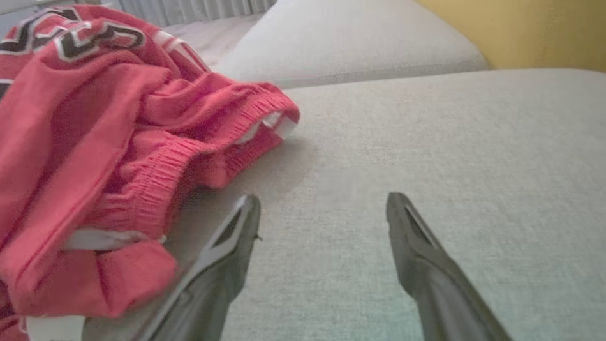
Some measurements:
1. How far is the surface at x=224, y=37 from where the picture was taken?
About 2613 millimeters
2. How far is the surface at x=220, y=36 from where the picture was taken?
About 2681 millimeters
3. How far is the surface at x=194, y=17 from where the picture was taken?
About 3524 millimeters
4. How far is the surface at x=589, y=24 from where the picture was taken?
About 424 millimeters
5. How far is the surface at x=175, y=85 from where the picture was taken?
About 207 millimeters
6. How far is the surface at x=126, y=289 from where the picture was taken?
About 159 millimeters
